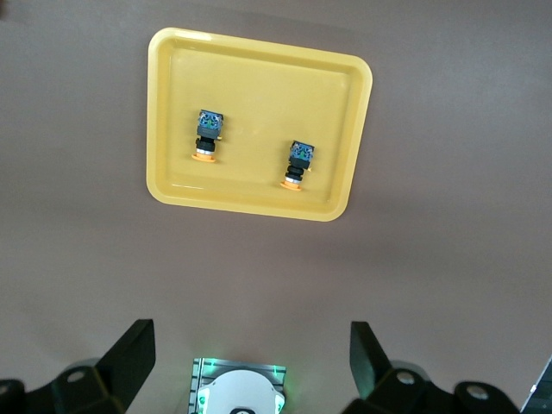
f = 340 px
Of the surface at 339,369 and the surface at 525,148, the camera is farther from the surface at 339,369.
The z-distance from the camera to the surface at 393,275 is 0.64 metres.
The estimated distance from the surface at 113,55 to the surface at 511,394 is 1.05 metres.
